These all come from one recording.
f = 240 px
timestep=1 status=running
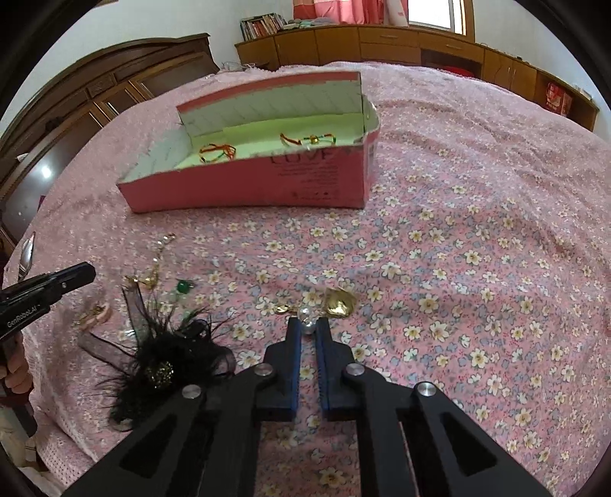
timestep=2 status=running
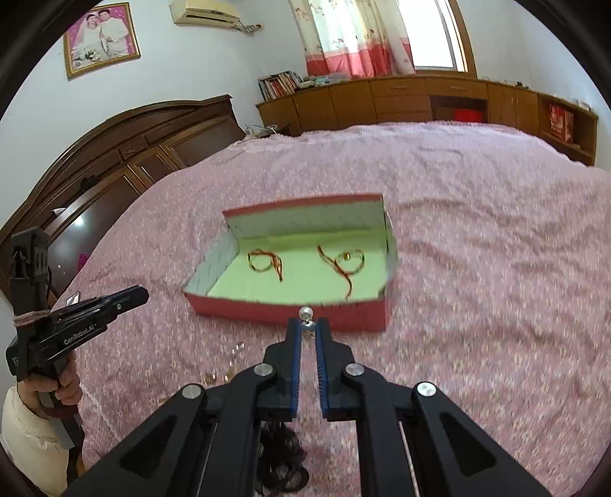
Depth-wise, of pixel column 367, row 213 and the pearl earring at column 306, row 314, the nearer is the pearl earring at column 306, row 314.
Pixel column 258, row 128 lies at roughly 1759 mm from the camera.
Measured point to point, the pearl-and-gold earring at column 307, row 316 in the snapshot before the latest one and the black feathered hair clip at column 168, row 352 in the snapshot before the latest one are 76 mm apart.
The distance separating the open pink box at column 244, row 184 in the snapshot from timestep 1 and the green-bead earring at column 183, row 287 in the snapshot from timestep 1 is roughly 88 mm.
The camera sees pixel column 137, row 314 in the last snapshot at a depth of 356 mm.
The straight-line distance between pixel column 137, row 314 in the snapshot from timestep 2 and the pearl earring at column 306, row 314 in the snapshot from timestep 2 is 399 mm.
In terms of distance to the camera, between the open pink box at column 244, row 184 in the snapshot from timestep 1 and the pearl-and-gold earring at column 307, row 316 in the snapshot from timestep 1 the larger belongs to the open pink box.
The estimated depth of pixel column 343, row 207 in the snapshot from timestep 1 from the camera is 171 mm.
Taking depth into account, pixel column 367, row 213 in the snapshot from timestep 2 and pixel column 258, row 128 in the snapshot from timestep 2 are 1892 mm apart.
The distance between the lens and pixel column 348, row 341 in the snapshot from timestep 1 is 114 mm.
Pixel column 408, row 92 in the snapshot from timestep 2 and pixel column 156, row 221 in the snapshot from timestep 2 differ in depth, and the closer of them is pixel column 156, row 221 in the snapshot from timestep 2.
